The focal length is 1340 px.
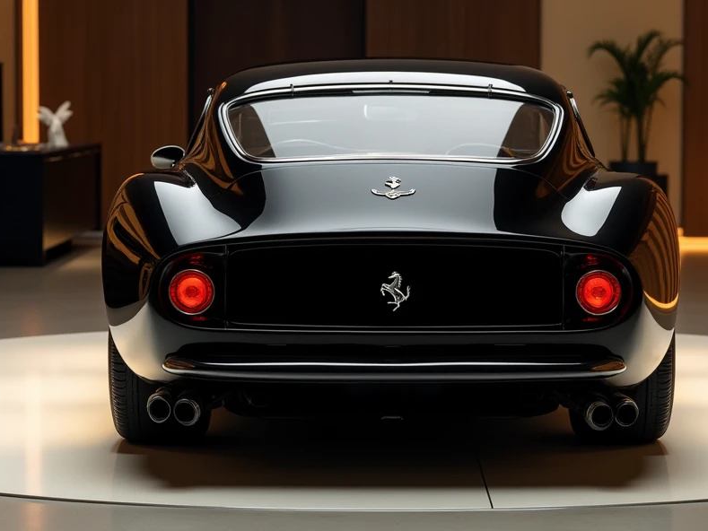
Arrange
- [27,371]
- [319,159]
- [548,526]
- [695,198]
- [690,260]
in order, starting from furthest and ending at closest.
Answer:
[695,198] > [690,260] > [27,371] > [319,159] > [548,526]

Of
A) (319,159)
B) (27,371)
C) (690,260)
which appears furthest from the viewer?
(690,260)

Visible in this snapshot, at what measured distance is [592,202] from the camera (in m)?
3.48

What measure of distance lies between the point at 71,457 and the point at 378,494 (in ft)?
3.12

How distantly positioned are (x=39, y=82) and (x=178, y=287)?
10821 mm

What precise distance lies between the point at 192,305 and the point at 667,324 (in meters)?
1.23

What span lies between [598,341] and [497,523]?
0.54 meters

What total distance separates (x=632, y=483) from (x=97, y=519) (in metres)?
1.37

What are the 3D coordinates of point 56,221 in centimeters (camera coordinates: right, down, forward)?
(-235, -35, 1068)

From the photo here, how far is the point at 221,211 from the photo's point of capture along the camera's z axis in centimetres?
343

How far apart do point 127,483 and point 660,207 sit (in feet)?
5.21

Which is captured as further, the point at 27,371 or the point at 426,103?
the point at 27,371

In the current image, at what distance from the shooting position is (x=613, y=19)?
13490 mm

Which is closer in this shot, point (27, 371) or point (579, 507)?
point (579, 507)

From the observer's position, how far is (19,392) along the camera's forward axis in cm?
487

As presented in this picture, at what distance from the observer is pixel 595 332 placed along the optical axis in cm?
331

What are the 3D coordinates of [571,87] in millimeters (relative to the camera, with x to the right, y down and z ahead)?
(2190, -1797, 13472)

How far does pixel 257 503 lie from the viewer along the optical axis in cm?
330

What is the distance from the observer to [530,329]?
3.30 m

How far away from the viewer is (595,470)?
3617mm

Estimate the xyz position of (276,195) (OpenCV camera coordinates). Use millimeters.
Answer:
(-198, -181, 3457)

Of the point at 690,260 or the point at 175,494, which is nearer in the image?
the point at 175,494

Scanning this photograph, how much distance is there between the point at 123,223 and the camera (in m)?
3.57
